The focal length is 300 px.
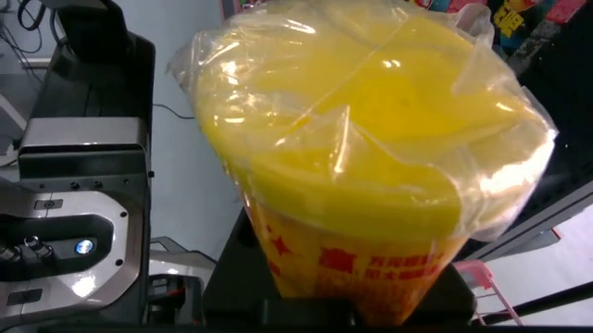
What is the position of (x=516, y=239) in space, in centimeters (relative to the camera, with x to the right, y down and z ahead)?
(38.0, 12.5, 51.5)

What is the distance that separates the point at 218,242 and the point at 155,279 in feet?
0.96

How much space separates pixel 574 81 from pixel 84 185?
594 mm

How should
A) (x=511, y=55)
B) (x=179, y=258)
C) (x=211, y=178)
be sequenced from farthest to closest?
(x=211, y=178), (x=179, y=258), (x=511, y=55)

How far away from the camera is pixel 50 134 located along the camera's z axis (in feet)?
1.18

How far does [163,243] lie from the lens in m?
0.96

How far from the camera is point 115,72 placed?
1.423 feet

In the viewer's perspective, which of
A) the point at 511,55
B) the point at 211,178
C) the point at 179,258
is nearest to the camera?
the point at 511,55

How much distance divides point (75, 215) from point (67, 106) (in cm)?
15.3

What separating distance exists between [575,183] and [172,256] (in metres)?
0.94

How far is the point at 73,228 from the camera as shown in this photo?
1.092 feet

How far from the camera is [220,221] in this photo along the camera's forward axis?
1.22 meters

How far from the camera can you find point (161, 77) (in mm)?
1635

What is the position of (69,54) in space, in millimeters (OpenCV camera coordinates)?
(-314, -157, 422)

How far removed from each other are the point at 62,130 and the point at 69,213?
10.8 cm

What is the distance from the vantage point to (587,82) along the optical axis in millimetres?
349

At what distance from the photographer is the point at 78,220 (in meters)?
0.33

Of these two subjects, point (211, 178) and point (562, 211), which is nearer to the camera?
point (562, 211)

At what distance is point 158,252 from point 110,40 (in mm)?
702

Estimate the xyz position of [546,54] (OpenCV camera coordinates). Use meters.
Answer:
(0.264, -0.118, 0.316)

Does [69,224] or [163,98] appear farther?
[163,98]

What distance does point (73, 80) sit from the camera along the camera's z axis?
413 mm

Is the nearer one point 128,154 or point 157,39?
point 128,154
